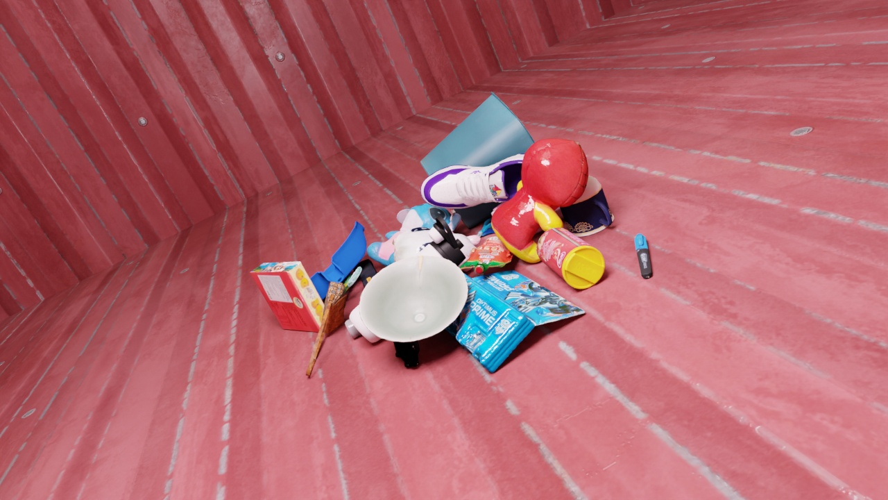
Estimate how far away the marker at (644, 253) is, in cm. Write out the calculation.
Opposite edges: (638, 233), (648, 278)
Physical size across the line of sight ≈ 7.0 cm
Size in the image = √((648 - 638)² + (278 - 233)²) = 46 px
Focal length ≈ 640 px
Distance from the camera = focal length × physical size / size in the image = 640 × 7.0 / 46 = 97.4 cm
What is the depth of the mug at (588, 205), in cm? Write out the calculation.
Opposite edges: (588, 176), (608, 226)
Physical size across the line of sight ≈ 9.5 cm
Size in the image = √((608 - 588)² + (226 - 176)²) = 54 px
Distance from the camera = focal length × physical size / size in the image = 640 × 9.5 / 54 = 112.6 cm
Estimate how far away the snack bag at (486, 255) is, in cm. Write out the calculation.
Opposite edges: (463, 271), (500, 240)
Physical size across the line of sight ≈ 8.3 cm
Size in the image = √((500 - 463)² + (271 - 240)²) = 48 px
Distance from the camera = focal length × physical size / size in the image = 640 × 8.3 / 48 = 110.7 cm
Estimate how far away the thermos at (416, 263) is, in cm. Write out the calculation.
Opposite edges: (443, 212), (369, 342)
Physical size across the line of sight ≈ 25.3 cm
Size in the image = √((443 - 369)² + (342 - 212)²) = 150 px
Distance from the camera = focal length × physical size / size in the image = 640 × 25.3 / 150 = 107.9 cm
